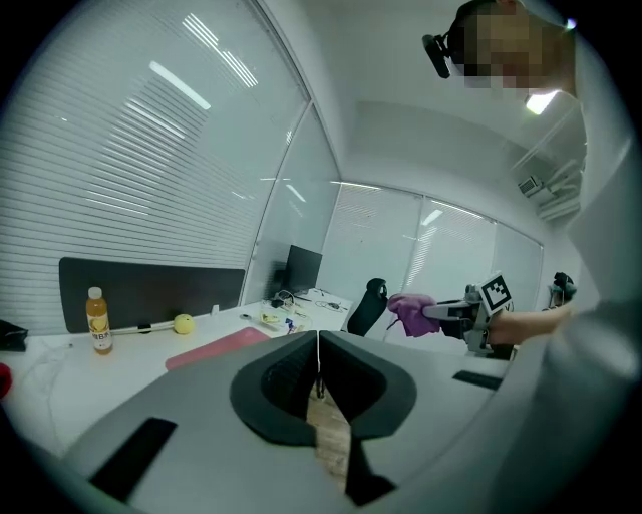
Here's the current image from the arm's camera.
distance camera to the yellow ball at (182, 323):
0.424 m
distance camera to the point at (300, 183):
1.142 m
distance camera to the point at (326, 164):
1.477 m
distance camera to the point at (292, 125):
0.828 m
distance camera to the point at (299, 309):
1.127 m
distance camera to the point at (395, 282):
1.744 m
